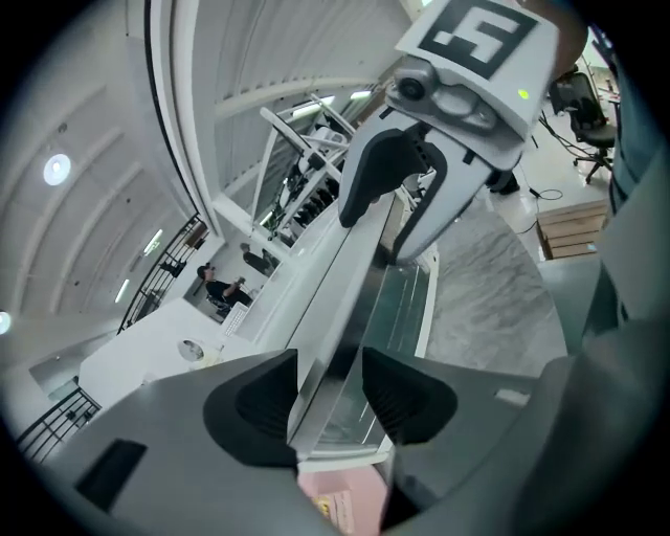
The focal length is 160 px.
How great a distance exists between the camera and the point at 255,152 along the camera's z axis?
8.236 ft

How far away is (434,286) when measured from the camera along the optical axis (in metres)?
0.29

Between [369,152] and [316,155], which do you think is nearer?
[369,152]

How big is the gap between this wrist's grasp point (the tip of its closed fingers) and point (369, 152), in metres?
0.15

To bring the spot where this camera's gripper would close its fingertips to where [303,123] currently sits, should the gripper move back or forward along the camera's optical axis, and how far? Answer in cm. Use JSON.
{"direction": "forward", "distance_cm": 90.1}

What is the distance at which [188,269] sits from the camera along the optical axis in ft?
11.23

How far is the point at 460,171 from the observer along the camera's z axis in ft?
0.24

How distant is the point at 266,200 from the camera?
6.712 feet

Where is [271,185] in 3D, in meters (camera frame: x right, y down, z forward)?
(-0.773, -1.031, 1.751)

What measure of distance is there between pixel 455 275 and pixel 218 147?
283.0 centimetres

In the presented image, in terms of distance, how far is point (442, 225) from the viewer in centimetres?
9.3

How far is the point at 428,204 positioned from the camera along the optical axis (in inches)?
3.68

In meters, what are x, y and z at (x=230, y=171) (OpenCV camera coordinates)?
(-1.888, -1.793, 2.318)

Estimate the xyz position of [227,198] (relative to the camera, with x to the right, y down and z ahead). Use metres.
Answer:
(-1.824, -1.214, 2.282)

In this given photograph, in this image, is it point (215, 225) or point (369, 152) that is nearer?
point (369, 152)

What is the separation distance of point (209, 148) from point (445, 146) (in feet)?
7.23

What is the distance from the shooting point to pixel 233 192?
2.66 metres

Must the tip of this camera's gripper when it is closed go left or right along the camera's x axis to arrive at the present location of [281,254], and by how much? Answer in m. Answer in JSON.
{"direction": "left", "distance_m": 0.964}

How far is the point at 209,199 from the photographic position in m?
2.02

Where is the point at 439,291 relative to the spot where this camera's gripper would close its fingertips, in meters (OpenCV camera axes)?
(0.215, -0.006, 0.191)

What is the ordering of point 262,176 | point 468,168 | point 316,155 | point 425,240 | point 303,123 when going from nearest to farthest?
point 468,168 < point 425,240 < point 316,155 < point 303,123 < point 262,176

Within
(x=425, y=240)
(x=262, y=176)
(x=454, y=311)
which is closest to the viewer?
(x=425, y=240)

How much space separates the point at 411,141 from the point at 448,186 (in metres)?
0.05

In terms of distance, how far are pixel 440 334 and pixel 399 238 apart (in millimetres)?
240

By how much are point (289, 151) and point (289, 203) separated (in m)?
0.54

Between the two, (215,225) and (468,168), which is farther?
(215,225)

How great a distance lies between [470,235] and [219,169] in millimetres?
3158
